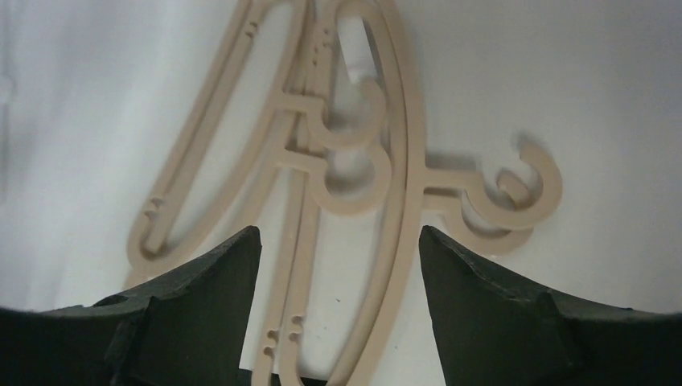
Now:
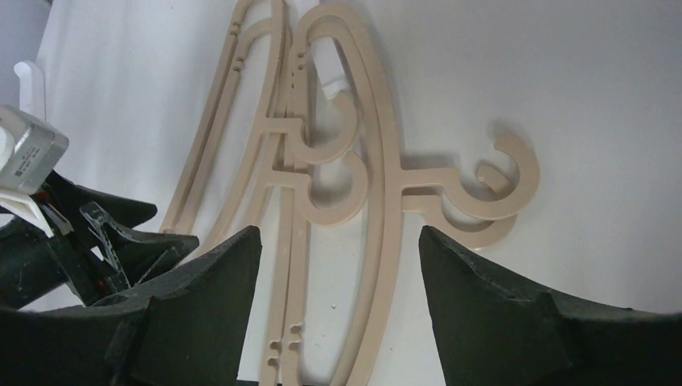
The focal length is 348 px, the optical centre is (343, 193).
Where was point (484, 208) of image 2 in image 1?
[503, 217]
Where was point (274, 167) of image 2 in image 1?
[287, 147]
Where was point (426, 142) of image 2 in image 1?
[451, 143]
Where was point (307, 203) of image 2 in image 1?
[322, 190]
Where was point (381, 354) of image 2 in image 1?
[386, 351]
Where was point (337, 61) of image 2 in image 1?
[366, 44]
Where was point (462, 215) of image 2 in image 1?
[481, 221]
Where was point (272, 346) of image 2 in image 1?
[269, 335]
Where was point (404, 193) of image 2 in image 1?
[425, 192]
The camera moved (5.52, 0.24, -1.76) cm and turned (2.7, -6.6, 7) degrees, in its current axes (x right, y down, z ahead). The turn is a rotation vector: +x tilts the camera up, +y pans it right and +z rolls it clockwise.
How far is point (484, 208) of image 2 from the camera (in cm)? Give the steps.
Match in image 1: (503, 217)
Lens distortion: small
Corrected for the turn = (503, 217) rotated by (-2.7, 6.6, -7) degrees = (558, 212)
Shift in x = 558 - 484 = 74 px
Pixels from centre = 558 - 343 = 215 px
Depth = (focal length · move right - pixels from centre · move ahead) / shift = (348 · 5.52 - 215 · (-1.76)) / 74 = (1920.96 - (-378.4)) / 74 = 2299.36 / 74 = 31.1 cm
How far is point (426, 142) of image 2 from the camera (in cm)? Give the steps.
Match in image 1: (451, 143)
Lens distortion: small
Corrected for the turn = (451, 143) rotated by (-2.7, 6.6, -7) degrees = (489, 142)
Shift in x = 489 - 426 = 63 px
Pixels from centre = 489 - 343 = 146 px
Depth = (focal length · move right - pixels from centre · move ahead) / shift = (348 · 5.52 - 146 · (-1.76)) / 63 = (1920.96 - (-256.96)) / 63 = 2177.92 / 63 = 34.6 cm
